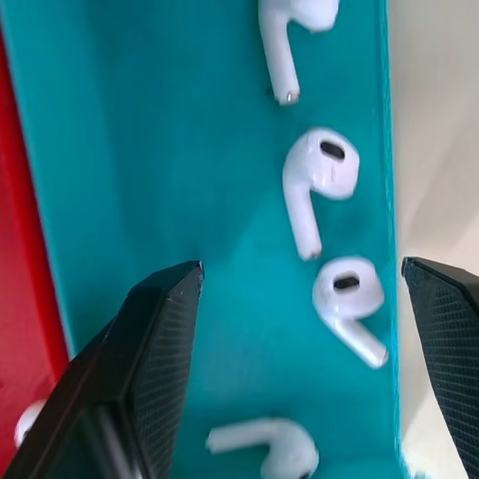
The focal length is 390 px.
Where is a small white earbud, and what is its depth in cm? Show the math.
Location: (346, 289)
Edge pixels: (345, 258), (351, 348)
Size in pixels = √((351 - 345)² + (348 - 258)²) = 90 px
True size ≈ 2.6 cm
Depth = focal length · true size / size in pixels = 390 · 2.6 / 90 = 11.3 cm
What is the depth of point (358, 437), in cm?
12.0
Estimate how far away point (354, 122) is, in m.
0.10
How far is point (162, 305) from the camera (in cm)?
7.1
